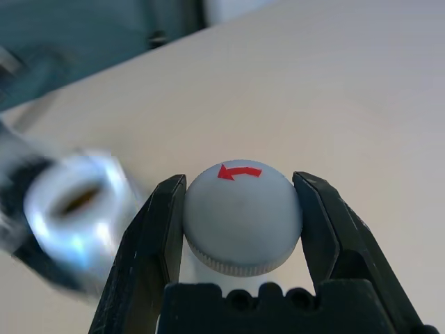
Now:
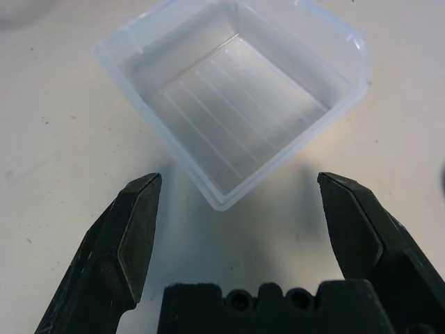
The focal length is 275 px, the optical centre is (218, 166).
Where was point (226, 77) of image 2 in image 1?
hidden
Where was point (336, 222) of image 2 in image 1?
on the gripper
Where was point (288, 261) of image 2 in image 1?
out of view
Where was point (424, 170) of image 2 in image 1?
out of view
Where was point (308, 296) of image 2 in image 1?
on the gripper
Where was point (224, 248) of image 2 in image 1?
out of view
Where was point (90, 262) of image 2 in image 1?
on the gripper
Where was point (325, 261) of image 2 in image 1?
out of view
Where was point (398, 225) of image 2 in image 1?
on the gripper
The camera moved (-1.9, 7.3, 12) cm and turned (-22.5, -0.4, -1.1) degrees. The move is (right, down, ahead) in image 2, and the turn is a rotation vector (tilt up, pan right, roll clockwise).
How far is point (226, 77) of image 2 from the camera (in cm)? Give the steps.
Match in image 1: hidden, so can't triangulate
Depth ≈ 18.4 cm
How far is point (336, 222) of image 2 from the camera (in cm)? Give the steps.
Match in image 1: it moves with the camera, so can't triangulate
Depth ≈ 10.9 cm
